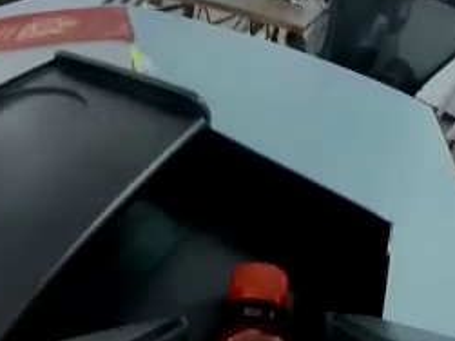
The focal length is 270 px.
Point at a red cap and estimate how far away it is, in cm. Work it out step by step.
Position in the image: (258, 285)
Edges: (230, 280), (289, 287)
Size in pixels = √((289 - 230)² + (287 - 280)²) = 59 px
True size ≈ 2.8 cm
Depth = focal length × true size / size in pixels = 270 × 2.8 / 59 = 12.8 cm
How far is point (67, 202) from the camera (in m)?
0.104
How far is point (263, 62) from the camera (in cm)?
43.5
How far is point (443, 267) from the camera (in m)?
0.216
